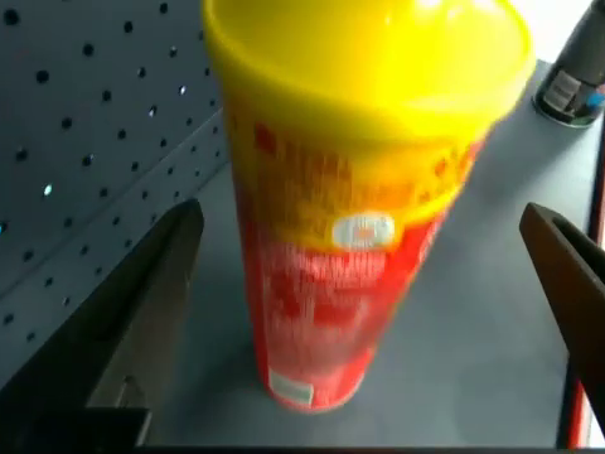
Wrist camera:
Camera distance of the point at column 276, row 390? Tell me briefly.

Around 21.6 centimeters.

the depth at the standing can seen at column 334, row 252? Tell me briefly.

It's roughly 10.6 centimeters from the lens.

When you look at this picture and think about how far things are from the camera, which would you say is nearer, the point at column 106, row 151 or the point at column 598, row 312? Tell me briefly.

The point at column 598, row 312 is nearer the lens.

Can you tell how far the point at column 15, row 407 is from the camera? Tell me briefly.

About 6.8 centimeters.

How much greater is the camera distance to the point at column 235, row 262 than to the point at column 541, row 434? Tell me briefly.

7.6 centimeters.

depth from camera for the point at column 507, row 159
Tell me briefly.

It's 37.2 centimeters away.

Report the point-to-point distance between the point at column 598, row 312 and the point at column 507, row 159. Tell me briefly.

32.2 centimeters

